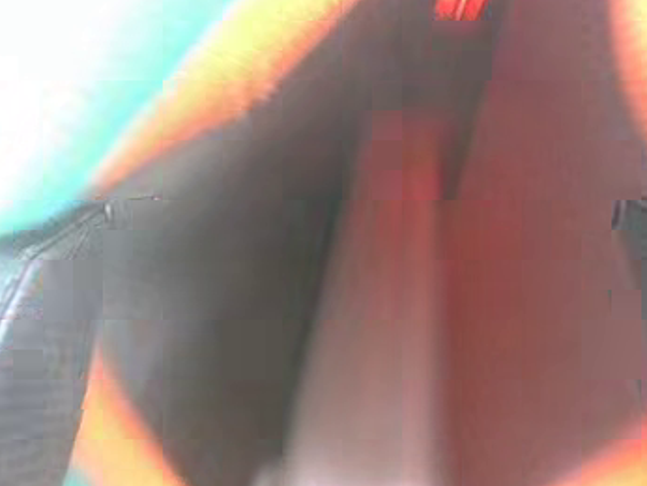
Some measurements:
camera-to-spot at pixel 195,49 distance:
8.2 centimeters
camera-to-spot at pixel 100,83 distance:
7.9 centimeters
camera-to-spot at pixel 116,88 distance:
7.9 centimeters
